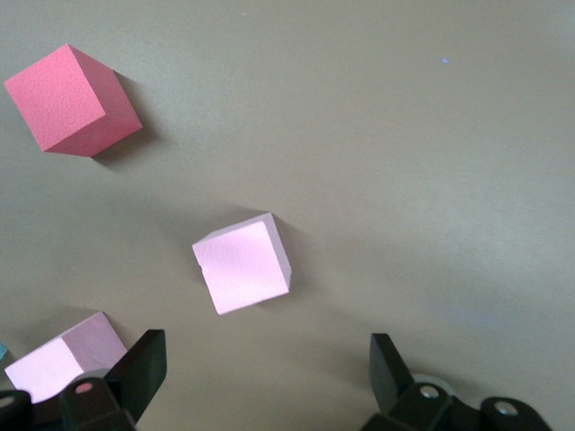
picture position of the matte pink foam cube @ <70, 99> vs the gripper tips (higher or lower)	Higher
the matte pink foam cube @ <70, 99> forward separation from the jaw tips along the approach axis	0.113m
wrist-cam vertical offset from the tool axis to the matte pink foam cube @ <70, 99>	Up: 0.145m
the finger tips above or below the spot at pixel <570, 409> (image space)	Above
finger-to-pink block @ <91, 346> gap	0.229m
